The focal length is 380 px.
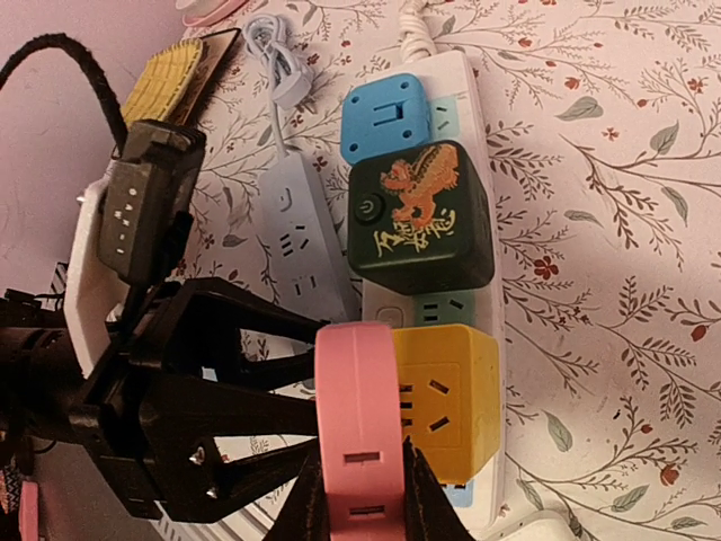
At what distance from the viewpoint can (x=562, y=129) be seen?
8.61 inches

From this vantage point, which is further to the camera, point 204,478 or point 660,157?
point 660,157

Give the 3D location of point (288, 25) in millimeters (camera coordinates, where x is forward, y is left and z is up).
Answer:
(395, 88, 292)

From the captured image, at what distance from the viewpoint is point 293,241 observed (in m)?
0.260

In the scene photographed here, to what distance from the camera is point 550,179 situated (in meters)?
0.216

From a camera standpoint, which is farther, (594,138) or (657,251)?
(594,138)

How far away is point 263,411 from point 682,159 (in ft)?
0.872

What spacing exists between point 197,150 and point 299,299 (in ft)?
0.476

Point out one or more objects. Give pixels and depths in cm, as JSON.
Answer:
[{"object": "white power strip", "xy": [461, 91], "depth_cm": 22.6}, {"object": "dark green adapter", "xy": [419, 220], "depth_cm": 15.2}, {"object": "blue adapter", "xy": [385, 116], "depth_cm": 22.7}, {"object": "desk", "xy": [608, 225], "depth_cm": 19.3}]

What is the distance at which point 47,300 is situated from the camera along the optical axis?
21.51 inches

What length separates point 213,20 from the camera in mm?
487

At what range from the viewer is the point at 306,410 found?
0.403 ft

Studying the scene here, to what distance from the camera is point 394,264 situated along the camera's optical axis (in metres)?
0.153

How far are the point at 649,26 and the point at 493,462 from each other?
1.070 feet

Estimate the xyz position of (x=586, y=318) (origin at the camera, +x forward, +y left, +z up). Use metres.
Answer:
(0.188, -0.125, -0.028)

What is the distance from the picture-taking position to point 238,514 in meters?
0.255

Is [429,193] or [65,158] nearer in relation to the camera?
[429,193]

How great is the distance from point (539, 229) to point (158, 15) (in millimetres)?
755
